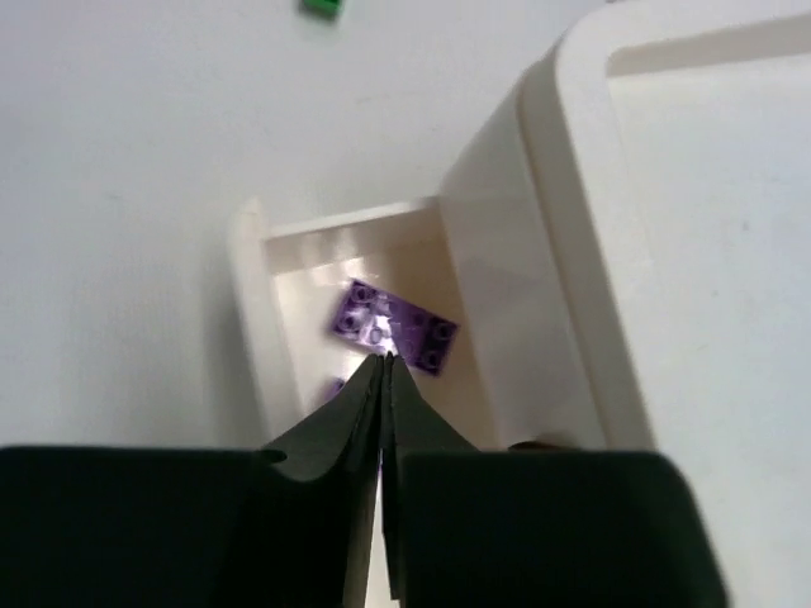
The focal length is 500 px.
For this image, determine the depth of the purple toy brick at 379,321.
About 27.1 cm.
